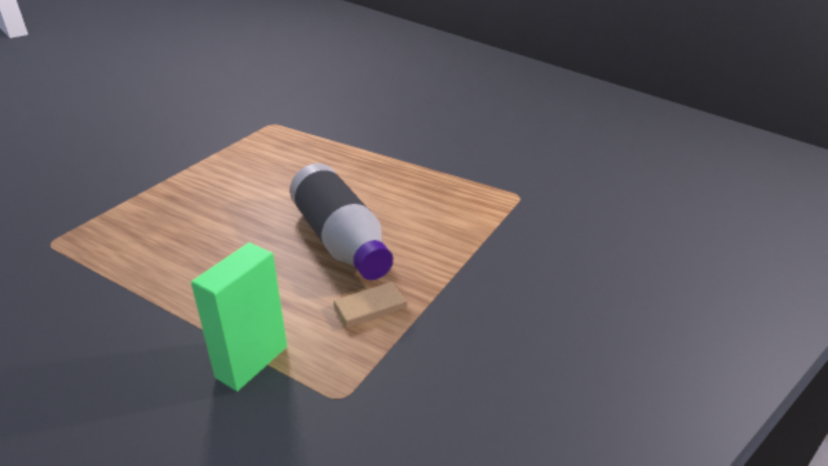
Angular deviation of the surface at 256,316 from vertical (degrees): 0
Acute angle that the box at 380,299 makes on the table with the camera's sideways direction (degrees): 28
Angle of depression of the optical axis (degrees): 35
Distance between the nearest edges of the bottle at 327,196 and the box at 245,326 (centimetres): 7.7
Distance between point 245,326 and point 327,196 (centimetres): 16.3
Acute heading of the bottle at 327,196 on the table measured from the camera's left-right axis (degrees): 61
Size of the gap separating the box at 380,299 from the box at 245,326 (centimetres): 4.6
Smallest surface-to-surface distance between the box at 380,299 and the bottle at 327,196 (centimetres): 0.6
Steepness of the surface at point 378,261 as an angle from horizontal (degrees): 90
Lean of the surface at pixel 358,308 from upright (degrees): 89
